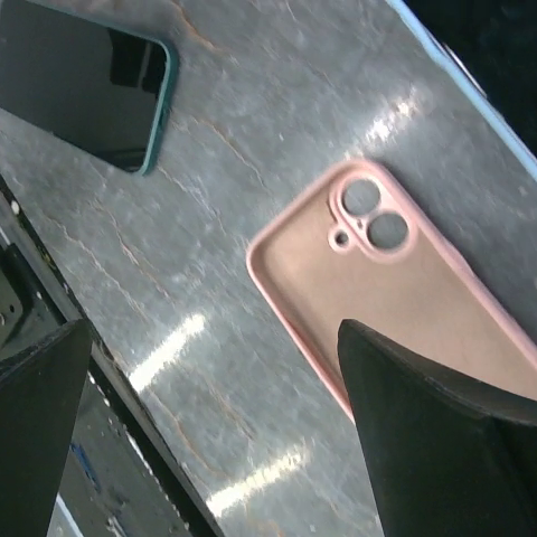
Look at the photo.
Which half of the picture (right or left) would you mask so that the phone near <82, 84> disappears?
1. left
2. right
1
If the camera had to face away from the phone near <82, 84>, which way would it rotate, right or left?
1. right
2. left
1
